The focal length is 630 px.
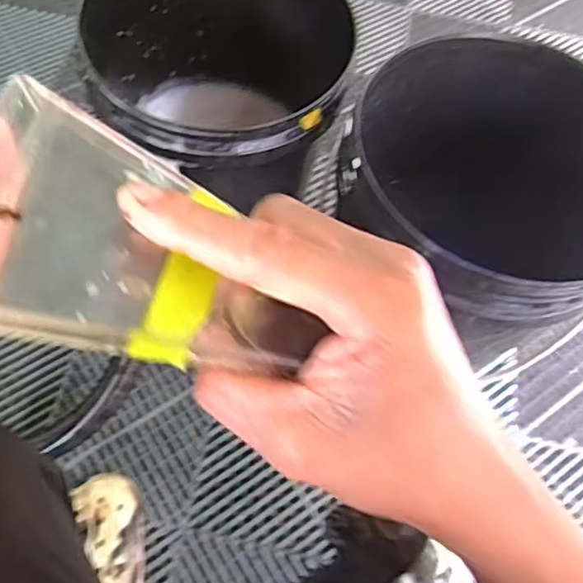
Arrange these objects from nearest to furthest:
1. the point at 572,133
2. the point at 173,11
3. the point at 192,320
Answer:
1. the point at 192,320
2. the point at 572,133
3. the point at 173,11

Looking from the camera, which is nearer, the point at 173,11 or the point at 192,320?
the point at 192,320

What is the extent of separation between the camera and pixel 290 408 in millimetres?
212

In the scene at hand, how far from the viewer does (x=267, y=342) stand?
8.75 inches

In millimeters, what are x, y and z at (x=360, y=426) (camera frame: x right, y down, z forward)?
(21, 42, 209)

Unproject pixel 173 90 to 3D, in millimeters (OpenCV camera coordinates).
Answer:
(-173, -295, 880)

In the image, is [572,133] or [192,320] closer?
[192,320]

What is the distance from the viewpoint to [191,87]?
886 millimetres

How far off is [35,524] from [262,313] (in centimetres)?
24.1

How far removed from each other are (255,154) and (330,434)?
457 mm

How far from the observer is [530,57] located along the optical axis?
67.0 cm

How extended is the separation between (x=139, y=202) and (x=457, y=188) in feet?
2.26

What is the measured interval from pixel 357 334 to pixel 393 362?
0.049 ft

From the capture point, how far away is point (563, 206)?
0.74 metres

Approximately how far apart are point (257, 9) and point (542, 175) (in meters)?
0.40

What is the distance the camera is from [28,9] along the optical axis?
3.532ft

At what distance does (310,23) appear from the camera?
0.74 metres

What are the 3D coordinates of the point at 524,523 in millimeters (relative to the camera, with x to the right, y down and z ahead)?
(81, 81, 239)

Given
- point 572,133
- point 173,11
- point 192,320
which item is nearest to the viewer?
point 192,320

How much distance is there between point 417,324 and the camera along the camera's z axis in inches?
8.16

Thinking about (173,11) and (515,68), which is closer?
(515,68)

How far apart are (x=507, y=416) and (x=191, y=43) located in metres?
0.66

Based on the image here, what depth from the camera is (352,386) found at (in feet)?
0.69
